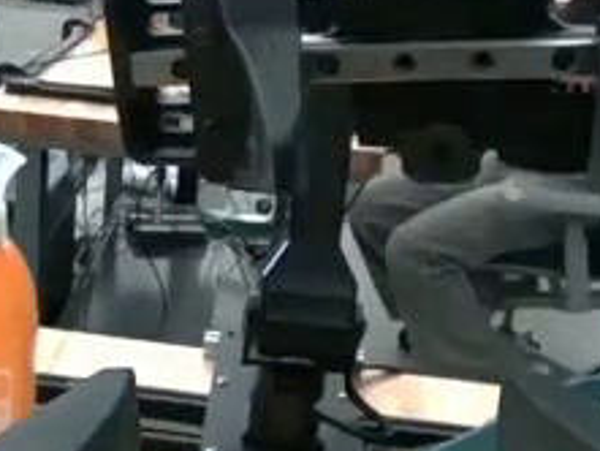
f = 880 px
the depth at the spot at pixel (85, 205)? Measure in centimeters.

263.3 cm.

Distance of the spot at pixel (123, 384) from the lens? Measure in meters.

0.097 m.

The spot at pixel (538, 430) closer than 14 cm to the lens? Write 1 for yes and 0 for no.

1

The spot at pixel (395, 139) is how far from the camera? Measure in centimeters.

26.0 cm.

